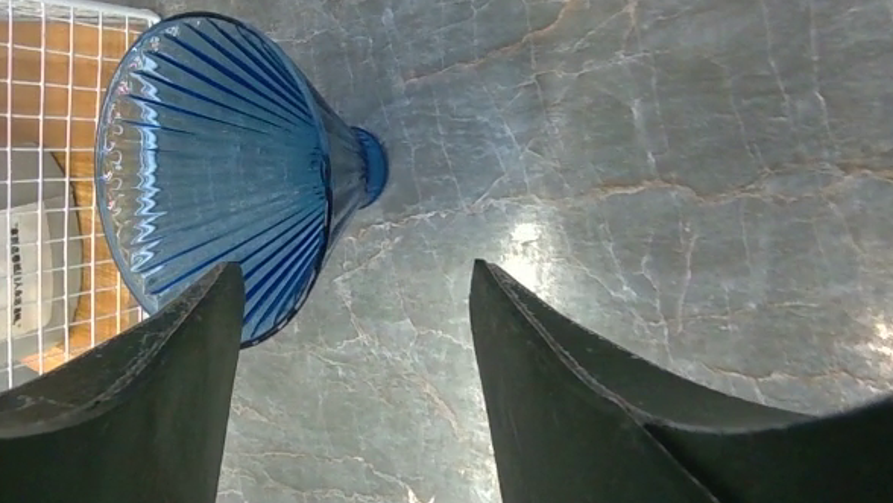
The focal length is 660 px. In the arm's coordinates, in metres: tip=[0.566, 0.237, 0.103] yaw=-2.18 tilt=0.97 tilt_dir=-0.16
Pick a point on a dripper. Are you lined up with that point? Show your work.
Dripper: pixel (211, 161)
Going straight down, the gripper lands at: (495, 241)
Error right in the picture ≈ -0.067 m
Error up in the picture ≈ 0.028 m
Picture right, in the arm's axes = (cos(yaw), sin(yaw)) = (cos(-2.18), sin(-2.18)) = (-0.572, -0.820)
Picture up, in the arm's axes = (-sin(yaw), cos(yaw)) = (0.820, -0.572)
Move = error right × picture right + error up × picture up = -0.067 × (-0.572, -0.820) + 0.028 × (0.820, -0.572) = (0.061, 0.039) m
New position = tip + move = (0.566, 0.237) + (0.061, 0.039) = (0.627, 0.276) m
Distance to move = √(0.061² + 0.039²) = 0.072 m
Lined up (within 0.02 m)? 0.072 ≥ 0.02, so no
